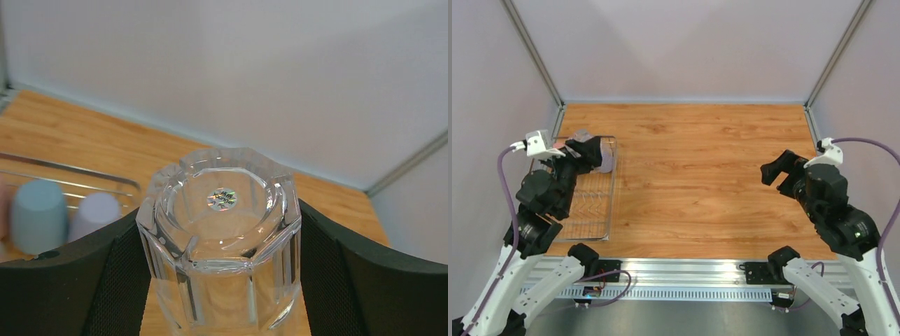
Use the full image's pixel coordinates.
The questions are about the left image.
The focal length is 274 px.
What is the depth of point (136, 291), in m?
0.109
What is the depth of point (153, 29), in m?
0.577
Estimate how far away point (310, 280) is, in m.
0.117
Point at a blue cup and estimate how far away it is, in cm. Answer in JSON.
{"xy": [38, 214], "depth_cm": 35.0}
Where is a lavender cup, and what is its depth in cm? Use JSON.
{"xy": [94, 214], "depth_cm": 37.4}
